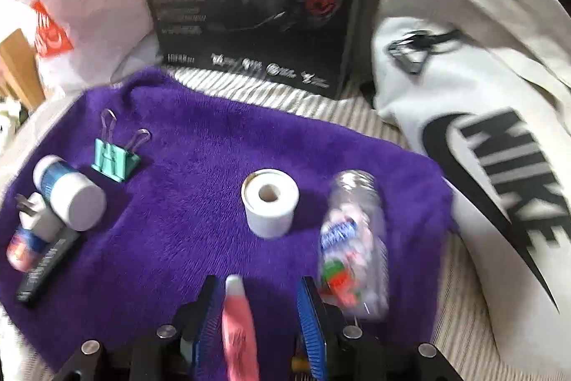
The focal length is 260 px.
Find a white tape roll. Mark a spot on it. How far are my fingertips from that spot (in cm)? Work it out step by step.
Where the fingertips would meet: pixel (261, 288), depth ≈ 12.9 cm
White tape roll: pixel (269, 191), depth ≈ 13.9 cm
Forward = object depth − fingertip depth = 13.9 − 12.9 = 1.0 cm
Right of the fingertips ≈ 0.4 cm
Down from the fingertips ≈ -5.1 cm
Straight-line distance = √(forward² + right² + down²) = √(1.0² + 0.4² + (-5.1)²) = 5.2 cm
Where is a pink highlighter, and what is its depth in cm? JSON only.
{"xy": [238, 334], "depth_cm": 11.8}
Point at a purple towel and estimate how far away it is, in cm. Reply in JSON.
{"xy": [174, 225], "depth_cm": 15.9}
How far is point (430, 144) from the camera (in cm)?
13.8
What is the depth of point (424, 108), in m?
0.134
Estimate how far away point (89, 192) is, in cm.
14.7
